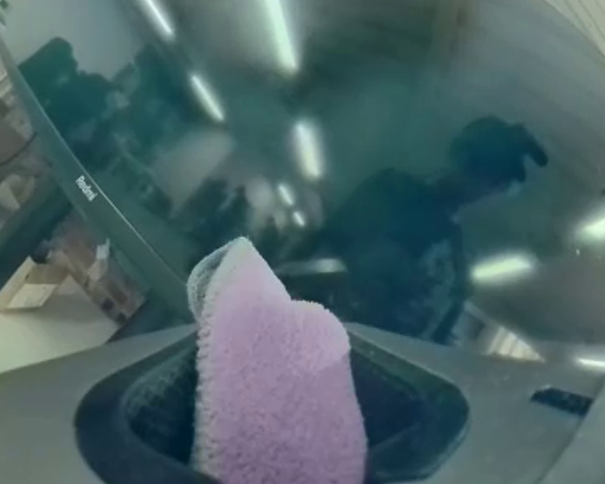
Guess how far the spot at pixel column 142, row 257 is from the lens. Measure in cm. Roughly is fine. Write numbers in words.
thirteen centimetres
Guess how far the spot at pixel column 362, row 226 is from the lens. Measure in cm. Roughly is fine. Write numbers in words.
fifteen centimetres
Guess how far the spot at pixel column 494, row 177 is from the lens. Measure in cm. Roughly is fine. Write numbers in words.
fifteen centimetres
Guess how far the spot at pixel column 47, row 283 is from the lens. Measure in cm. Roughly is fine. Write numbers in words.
forty-six centimetres
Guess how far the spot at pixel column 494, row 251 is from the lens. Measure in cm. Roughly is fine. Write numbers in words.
fifteen centimetres
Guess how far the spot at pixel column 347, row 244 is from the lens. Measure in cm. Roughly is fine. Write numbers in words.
fifteen centimetres
